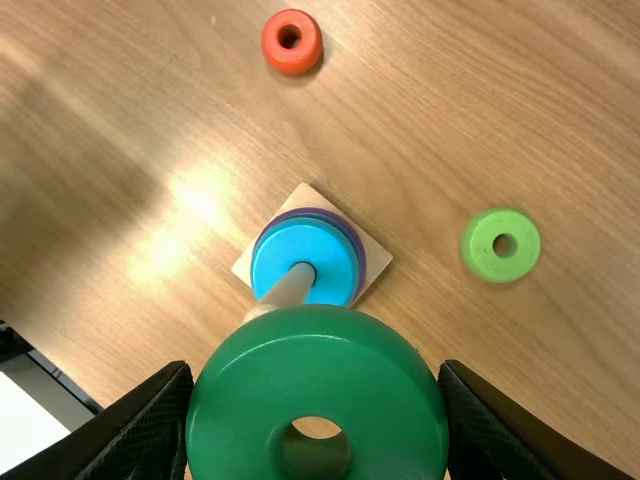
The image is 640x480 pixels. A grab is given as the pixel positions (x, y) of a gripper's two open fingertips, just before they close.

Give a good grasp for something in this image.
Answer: [[484, 294], [504, 194]]

